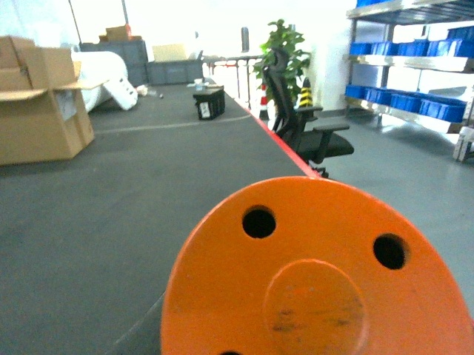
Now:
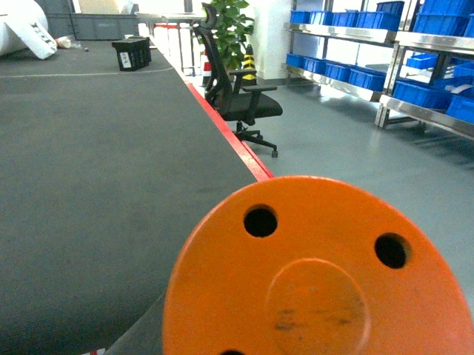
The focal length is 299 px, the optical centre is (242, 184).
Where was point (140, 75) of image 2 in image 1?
[220, 124]
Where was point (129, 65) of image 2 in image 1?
[208, 114]
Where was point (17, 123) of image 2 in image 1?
[122, 188]
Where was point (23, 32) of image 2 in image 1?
[113, 89]
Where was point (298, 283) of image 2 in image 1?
moved
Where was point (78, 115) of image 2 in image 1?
[175, 177]
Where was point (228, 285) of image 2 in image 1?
moved
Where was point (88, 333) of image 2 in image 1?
out of view
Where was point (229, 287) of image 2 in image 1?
moved
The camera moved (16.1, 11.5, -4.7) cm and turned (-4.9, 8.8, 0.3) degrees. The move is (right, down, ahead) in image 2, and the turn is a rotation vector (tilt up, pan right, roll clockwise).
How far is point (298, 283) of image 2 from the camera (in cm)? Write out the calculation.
Match in image 1: it moved, so can't triangulate
Depth ≈ 7.2 cm
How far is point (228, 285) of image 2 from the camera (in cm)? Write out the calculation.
Match in image 1: it moved, so can't triangulate
Depth ≈ 7.2 cm
